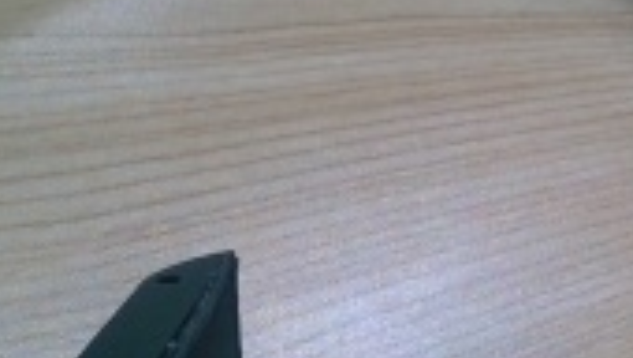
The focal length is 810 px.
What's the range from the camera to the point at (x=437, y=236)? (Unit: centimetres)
Maybe 13.2 cm.

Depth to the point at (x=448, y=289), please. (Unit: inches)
It's about 5.0 in away.

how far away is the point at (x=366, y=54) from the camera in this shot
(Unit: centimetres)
14.9 cm or so.

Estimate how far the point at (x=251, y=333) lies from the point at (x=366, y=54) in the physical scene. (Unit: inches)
Approximately 2.4 in.

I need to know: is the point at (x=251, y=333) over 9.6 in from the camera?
no

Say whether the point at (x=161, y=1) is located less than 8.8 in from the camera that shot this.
yes

